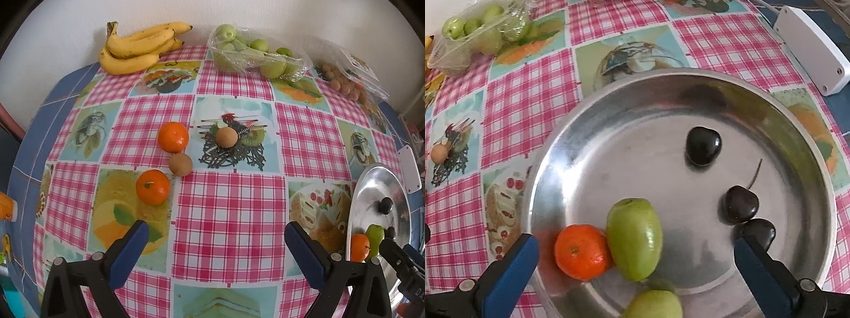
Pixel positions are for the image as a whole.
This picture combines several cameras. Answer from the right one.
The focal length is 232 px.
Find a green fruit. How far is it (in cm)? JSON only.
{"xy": [634, 238], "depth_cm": 13.9}
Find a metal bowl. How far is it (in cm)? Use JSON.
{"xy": [806, 145], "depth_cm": 14.4}
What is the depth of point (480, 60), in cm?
26.7
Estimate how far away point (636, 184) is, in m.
0.184
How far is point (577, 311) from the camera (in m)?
0.138
